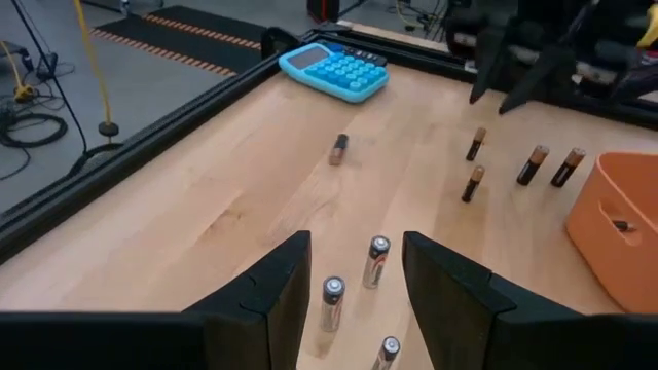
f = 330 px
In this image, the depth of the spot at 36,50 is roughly 2.34 m.
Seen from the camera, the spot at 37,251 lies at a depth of 0.27 m.
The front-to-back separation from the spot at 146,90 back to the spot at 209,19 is 1.06 m.
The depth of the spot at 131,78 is 2.20 m.
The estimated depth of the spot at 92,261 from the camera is 0.26 m.
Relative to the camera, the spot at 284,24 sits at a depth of 3.27 m.
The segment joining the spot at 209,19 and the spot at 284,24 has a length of 0.71 m.
